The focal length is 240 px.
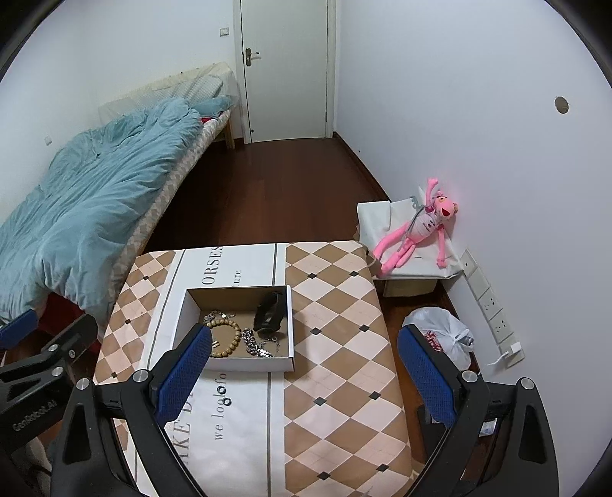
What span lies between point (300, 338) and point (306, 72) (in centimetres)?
234.0

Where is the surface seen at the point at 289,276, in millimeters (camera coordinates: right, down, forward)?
(-29, 33, 472)

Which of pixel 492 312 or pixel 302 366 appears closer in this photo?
pixel 302 366

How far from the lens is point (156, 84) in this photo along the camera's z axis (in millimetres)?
1441

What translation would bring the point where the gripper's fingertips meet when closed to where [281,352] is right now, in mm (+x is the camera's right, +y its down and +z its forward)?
(-38, 113, 233)

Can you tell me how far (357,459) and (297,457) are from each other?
8.6 cm

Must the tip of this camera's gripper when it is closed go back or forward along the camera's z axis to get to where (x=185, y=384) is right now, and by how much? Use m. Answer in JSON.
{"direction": "back", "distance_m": 0.054}

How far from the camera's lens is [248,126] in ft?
6.901

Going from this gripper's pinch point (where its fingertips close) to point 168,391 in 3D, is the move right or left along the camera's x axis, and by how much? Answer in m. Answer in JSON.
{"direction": "left", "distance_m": 0.048}

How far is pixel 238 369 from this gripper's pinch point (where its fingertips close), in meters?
0.258

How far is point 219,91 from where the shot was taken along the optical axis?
5.325 feet

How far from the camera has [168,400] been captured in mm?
61

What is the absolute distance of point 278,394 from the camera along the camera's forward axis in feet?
1.034

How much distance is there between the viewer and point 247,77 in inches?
66.54

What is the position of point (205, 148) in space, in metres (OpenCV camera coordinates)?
(-0.600, -0.678, 1.239)

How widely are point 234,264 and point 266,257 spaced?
0.071 meters

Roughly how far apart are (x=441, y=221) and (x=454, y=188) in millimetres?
139

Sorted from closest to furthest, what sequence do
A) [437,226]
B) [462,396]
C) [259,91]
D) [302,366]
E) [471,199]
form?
[462,396] → [302,366] → [471,199] → [437,226] → [259,91]

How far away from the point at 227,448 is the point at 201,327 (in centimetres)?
29.4

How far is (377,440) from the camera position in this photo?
257mm

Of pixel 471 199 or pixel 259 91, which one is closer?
pixel 471 199

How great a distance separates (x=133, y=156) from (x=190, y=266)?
660 mm

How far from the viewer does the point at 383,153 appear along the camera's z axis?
129.3 centimetres

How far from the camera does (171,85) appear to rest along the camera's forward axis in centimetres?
148.7

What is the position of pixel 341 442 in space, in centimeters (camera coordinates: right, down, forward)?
(5.3, 26.0, 26.0)

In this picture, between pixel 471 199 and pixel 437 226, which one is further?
pixel 437 226

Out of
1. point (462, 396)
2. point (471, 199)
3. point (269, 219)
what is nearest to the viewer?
point (462, 396)
